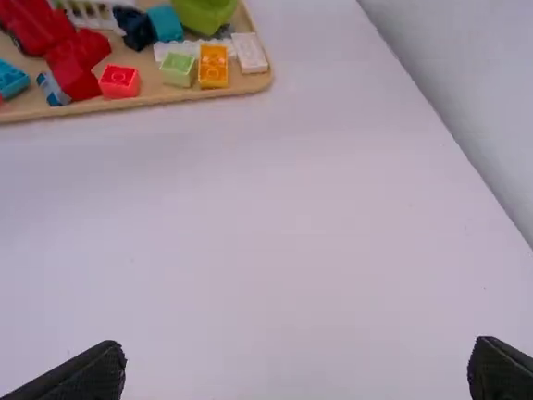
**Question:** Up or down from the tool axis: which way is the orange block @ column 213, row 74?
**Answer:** up

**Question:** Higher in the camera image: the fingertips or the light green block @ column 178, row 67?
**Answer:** the light green block @ column 178, row 67

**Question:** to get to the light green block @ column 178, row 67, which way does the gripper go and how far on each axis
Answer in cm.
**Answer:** left by 13.6, up by 5.7, forward by 37.0

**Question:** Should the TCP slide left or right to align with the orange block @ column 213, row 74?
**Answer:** left

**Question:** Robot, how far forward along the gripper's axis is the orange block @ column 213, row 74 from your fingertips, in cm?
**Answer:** 37.4

